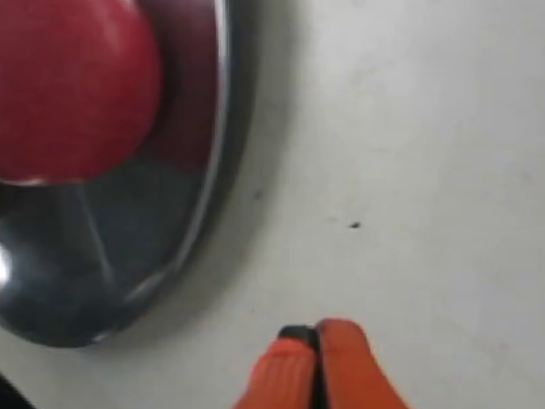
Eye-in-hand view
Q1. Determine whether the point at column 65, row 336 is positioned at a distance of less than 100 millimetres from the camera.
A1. no

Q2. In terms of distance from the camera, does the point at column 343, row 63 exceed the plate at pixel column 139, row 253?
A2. no

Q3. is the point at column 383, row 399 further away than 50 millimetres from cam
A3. yes

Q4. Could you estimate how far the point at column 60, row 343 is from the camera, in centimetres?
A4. 28.4 centimetres

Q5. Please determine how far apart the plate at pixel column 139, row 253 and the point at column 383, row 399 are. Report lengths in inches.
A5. 7.2 inches

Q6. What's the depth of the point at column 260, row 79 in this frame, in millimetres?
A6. 210 millimetres

